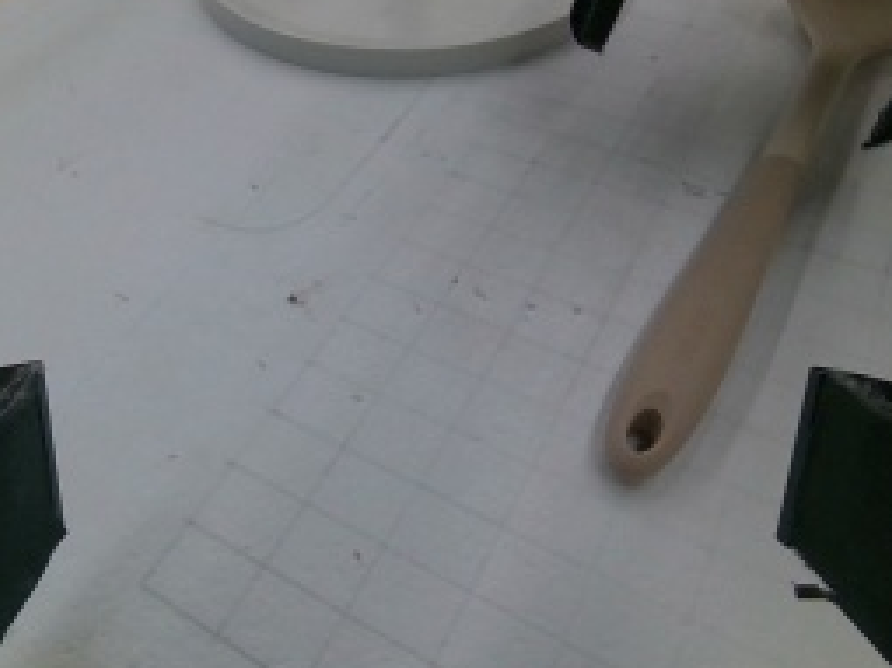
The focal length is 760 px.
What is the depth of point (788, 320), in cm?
22.9
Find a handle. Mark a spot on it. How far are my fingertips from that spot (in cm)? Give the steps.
Where the fingertips would meet: at (407, 403), depth ~ 11.4 cm
Handle: at (673, 368), depth ~ 20.3 cm
Forward = object depth - fingertip depth = 20.3 - 11.4 = 8.9 cm
Right of the fingertips ~ 7.9 cm
Down from the fingertips ~ -0.3 cm
Distance = sqrt(forward**2 + right**2 + down**2) = sqrt(8.9**2 + 7.9**2 + (-0.3)**2) = 11.9 cm
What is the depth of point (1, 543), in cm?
8.2
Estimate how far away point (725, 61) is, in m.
0.316
